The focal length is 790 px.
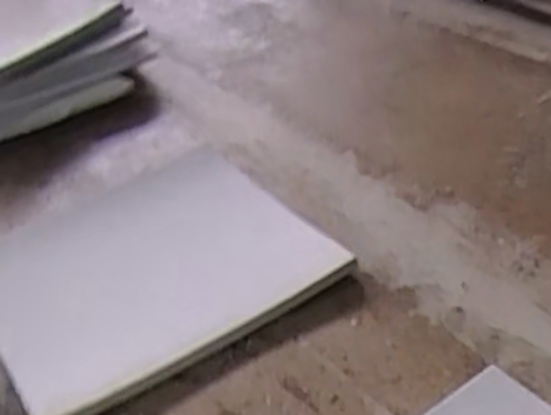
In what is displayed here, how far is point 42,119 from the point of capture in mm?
914

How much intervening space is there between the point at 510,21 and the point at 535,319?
55.3cm

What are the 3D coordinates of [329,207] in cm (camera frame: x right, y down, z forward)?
(5.2, 0.0, 75.5)

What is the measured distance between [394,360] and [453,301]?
0.079 meters

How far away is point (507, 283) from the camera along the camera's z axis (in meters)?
0.628

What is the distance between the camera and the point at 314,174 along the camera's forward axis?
31.32 inches

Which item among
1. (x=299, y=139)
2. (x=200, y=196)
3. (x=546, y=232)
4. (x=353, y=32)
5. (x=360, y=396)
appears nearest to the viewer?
(x=360, y=396)

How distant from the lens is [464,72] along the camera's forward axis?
0.910 m

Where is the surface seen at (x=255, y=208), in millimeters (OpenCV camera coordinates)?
(-18, 1, 725)

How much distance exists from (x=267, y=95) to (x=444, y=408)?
0.524m

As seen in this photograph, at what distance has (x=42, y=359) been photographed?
1.922 feet

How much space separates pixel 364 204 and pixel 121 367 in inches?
11.29

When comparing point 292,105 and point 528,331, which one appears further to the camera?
point 292,105

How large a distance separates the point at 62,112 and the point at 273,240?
1.258ft

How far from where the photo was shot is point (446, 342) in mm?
582

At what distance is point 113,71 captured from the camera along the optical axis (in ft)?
3.168

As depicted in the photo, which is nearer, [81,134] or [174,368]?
[174,368]

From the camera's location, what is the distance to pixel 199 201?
2.460 ft

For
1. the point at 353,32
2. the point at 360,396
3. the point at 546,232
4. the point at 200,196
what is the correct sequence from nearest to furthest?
the point at 360,396
the point at 546,232
the point at 200,196
the point at 353,32

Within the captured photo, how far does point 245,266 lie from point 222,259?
0.024 meters

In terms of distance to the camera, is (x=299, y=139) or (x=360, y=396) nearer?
(x=360, y=396)

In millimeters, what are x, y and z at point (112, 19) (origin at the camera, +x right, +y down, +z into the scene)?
(-208, -238, 1019)

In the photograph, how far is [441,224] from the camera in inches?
27.61
